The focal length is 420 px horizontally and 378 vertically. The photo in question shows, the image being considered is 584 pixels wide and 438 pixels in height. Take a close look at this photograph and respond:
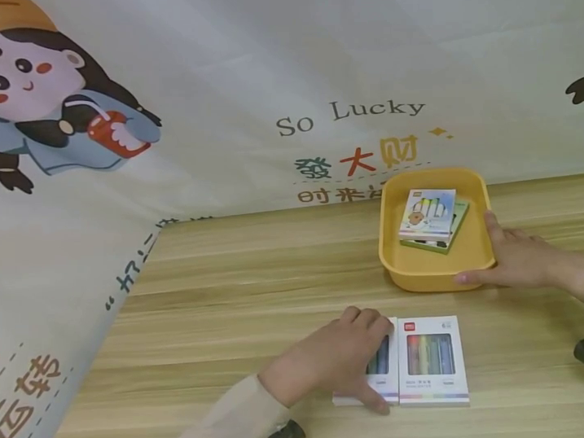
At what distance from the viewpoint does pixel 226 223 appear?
0.850 m

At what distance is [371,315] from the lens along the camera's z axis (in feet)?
1.716

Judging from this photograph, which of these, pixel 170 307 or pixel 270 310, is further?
pixel 170 307

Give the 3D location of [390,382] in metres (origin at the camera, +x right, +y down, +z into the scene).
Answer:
(0.118, 0.217, 0.494)

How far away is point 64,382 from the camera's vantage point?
2.166 feet

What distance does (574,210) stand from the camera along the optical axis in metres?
0.608

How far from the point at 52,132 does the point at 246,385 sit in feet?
1.507

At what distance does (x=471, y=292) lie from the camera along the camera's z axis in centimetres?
55.5

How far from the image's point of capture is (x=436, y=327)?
20.64 inches

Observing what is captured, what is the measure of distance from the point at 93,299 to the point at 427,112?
0.604 meters

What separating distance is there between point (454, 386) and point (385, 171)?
377 millimetres

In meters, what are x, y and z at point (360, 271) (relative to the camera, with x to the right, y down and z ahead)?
(0.109, 0.091, 0.657)

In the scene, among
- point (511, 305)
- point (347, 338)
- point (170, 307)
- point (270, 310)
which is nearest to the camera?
point (347, 338)

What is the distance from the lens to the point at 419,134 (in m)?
0.615

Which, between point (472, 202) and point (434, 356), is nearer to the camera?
point (434, 356)

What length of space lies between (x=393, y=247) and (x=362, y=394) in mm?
267

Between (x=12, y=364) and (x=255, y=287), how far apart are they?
12.54 inches

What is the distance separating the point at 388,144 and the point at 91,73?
41.8 cm

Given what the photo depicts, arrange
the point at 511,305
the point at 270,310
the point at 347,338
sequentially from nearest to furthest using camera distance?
1. the point at 347,338
2. the point at 511,305
3. the point at 270,310

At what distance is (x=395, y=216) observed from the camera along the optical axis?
0.693 meters

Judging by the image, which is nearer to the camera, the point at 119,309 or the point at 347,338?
the point at 347,338

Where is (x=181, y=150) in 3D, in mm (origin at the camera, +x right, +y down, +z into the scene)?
(-168, -119, 686)

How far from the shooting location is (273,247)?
0.767 meters
